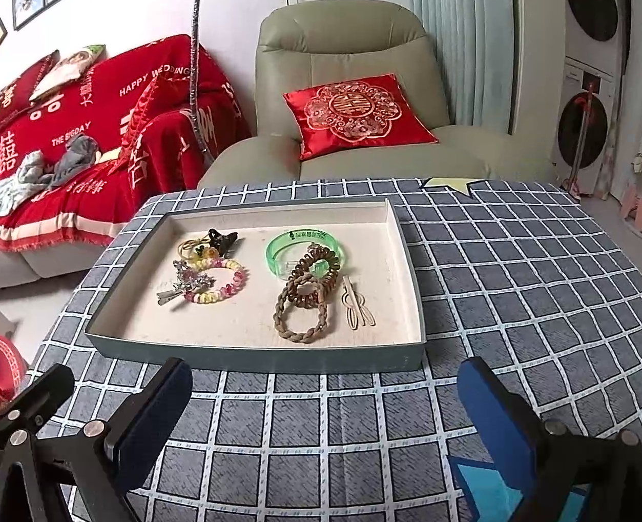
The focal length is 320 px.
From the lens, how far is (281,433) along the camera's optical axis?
0.623 feet

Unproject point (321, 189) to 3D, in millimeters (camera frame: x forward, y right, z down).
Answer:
(470, 0, -107)

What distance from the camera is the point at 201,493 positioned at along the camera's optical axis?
0.15 m

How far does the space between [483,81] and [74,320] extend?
1.35 metres

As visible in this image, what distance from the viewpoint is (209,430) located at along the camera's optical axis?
0.19 metres

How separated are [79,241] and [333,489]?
1207 millimetres

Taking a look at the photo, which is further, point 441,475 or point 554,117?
point 554,117

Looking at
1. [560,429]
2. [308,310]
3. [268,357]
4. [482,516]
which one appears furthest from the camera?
[308,310]

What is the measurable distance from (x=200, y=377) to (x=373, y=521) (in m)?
0.17

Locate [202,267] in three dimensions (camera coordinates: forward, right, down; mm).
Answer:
(327, -130, 7)

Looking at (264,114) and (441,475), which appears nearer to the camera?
(441,475)

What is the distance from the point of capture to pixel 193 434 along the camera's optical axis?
7.41 inches

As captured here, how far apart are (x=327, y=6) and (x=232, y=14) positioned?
1.957 feet

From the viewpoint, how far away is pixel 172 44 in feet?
3.79

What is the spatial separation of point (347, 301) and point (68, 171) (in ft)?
4.91

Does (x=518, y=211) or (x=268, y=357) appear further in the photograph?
(x=518, y=211)

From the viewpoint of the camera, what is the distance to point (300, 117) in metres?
0.97

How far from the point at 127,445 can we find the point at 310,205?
1.098ft

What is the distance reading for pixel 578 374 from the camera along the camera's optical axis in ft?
0.61

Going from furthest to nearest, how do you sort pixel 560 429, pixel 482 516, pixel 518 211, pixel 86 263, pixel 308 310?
pixel 86 263 > pixel 518 211 > pixel 308 310 > pixel 482 516 > pixel 560 429

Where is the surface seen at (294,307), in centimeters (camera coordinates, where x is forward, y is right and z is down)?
(27.7, -2.3, 4.2)

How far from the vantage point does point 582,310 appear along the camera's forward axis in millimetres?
238

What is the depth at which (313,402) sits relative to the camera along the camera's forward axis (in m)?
0.21
